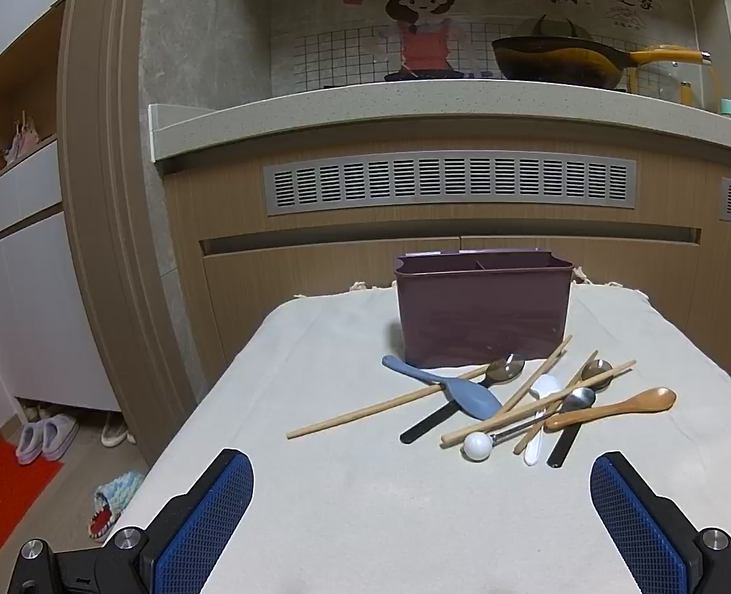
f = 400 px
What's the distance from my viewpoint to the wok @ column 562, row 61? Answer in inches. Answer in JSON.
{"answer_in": 24.5}
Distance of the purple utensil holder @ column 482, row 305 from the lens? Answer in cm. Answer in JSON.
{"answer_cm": 38.6}
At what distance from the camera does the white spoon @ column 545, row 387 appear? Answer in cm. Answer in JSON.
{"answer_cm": 34.0}
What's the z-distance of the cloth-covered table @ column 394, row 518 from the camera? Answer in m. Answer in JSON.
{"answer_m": 0.234}
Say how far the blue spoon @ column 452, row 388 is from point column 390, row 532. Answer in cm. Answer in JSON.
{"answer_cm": 15.7}
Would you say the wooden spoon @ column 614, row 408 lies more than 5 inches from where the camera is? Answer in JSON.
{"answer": true}
